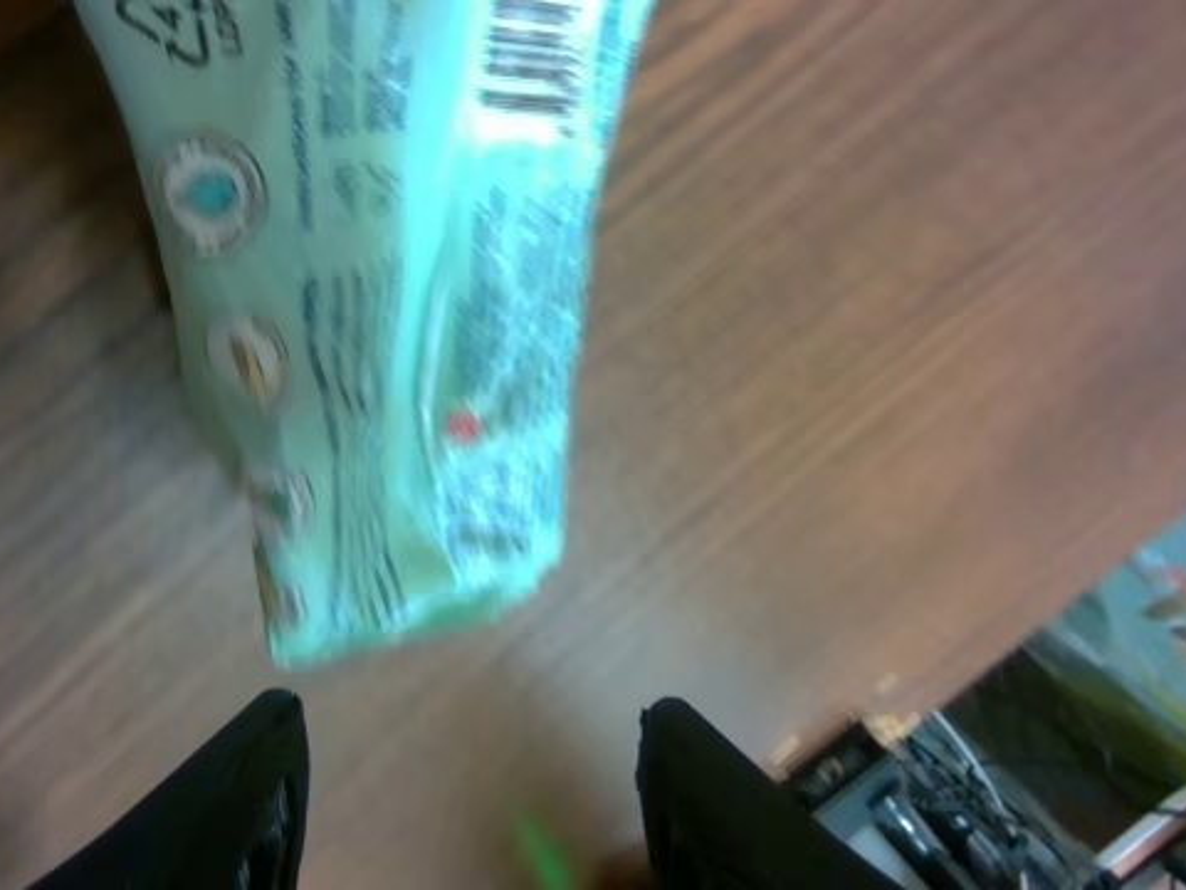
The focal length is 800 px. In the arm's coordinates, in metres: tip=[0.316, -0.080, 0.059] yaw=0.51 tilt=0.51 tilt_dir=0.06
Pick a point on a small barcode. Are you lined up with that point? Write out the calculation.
Small barcode: pixel (529, 87)
Spot straight below the gripper: (376, 549)
Offset right in the picture ~ 0.029 m
Offset up in the picture ~ 0.060 m
Picture right, in the arm's axes = (cos(yaw), sin(yaw)) = (cos(0.51), sin(0.51)) = (0.873, 0.488)
Picture up, in the arm's axes = (-sin(yaw), cos(yaw)) = (-0.488, 0.873)
Move = offset right * picture right + offset up * picture up = 0.029 * (0.873, 0.488) + 0.060 * (-0.488, 0.873) = (-0.004, 0.067) m
Target = tip + move = (0.316, -0.080) + (-0.004, 0.067) = (0.312, -0.013) m
Length of the move = sqrt((-0.004)**2 + 0.067**2) = 0.067 m
Lined up (within 0.02 m)? 0.067 >= 0.02, so no
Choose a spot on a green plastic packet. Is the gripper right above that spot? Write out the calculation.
Green plastic packet: pixel (371, 137)
Spot straight below the gripper: (376, 549)
Offset right in the picture ~ 0.007 m
Offset up in the picture ~ 0.058 m
Picture right, in the arm's axes = (cos(yaw), sin(yaw)) = (cos(0.51), sin(0.51)) = (0.873, 0.488)
Picture up, in the arm's axes = (-sin(yaw), cos(yaw)) = (-0.488, 0.873)
Move = offset right * picture right + offset up * picture up = 0.007 * (0.873, 0.488) + 0.058 * (-0.488, 0.873) = (-0.022, 0.054) m
Target = tip + move = (0.316, -0.080) + (-0.022, 0.054) = (0.294, -0.026) m
Length of the move = sqrt((-0.022)**2 + 0.054**2) = 0.058 m
Lined up (within 0.02 m)? 0.058 >= 0.02, so no
